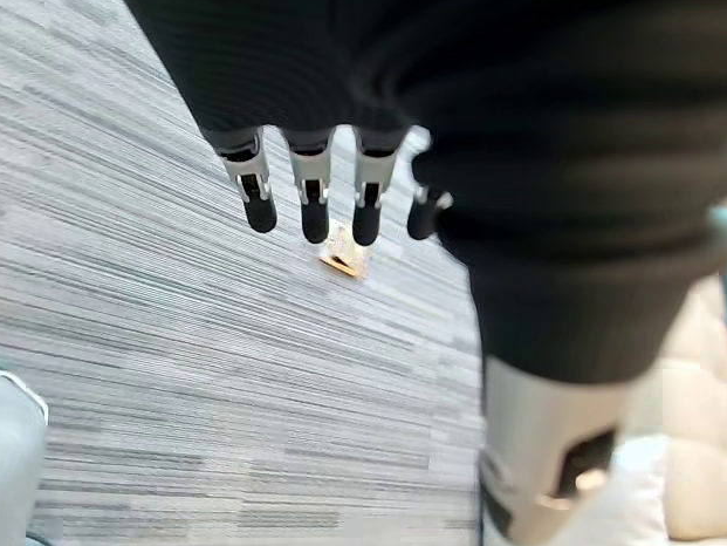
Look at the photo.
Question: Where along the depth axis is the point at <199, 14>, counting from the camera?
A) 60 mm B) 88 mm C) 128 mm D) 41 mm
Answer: A) 60 mm

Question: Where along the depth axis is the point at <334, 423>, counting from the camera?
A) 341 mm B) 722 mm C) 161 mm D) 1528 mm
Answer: B) 722 mm

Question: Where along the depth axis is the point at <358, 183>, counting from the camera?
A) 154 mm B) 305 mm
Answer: A) 154 mm

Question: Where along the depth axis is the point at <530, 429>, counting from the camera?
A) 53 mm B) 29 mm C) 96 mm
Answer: A) 53 mm

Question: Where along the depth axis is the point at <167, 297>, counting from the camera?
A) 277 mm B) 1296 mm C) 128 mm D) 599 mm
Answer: D) 599 mm

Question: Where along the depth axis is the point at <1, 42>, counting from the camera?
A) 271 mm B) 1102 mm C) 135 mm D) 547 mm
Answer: D) 547 mm

